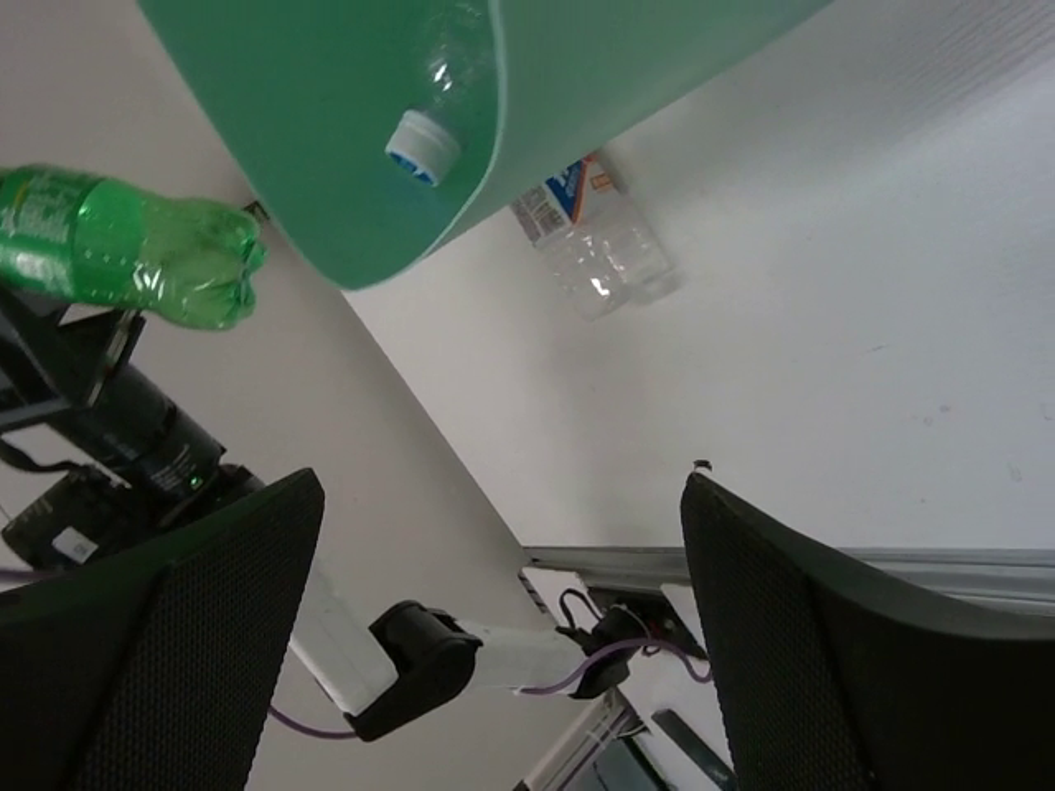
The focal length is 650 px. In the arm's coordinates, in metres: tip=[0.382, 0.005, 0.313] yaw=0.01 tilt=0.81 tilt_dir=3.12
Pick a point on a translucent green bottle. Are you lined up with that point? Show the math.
Translucent green bottle: pixel (93, 239)
Going straight down, the gripper lands at: (1004, 94)
Gap right in the picture ~ -0.229 m
Gap up in the picture ~ -0.038 m
Picture right, in the arm's axes = (cos(yaw), sin(yaw)) = (cos(0.01), sin(0.01)) = (1.000, 0.010)
Picture up, in the arm's axes = (-sin(yaw), cos(yaw)) = (-0.010, 1.000)
Move = gap right * picture right + gap up * picture up = -0.229 * (1.000, 0.010) + (-0.038) * (-0.010, 1.000) = (-0.229, -0.040) m
New position = tip + move = (0.382, 0.005) + (-0.229, -0.040) = (0.153, -0.035) m
Length of the move = sqrt((-0.229)**2 + (-0.040)**2) = 0.232 m
Lined up (within 0.02 m)? 0.232 >= 0.02, so no
